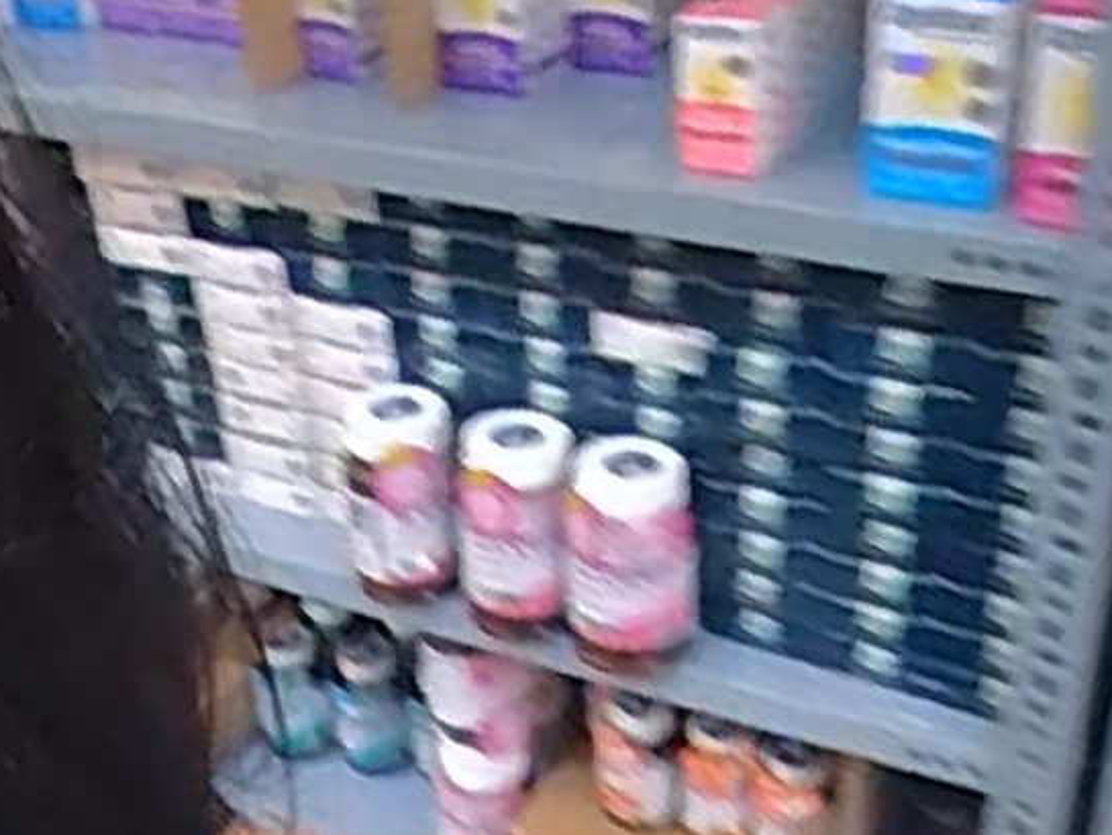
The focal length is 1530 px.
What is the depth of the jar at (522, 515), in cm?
97.1
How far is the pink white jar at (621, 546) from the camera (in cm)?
95.1
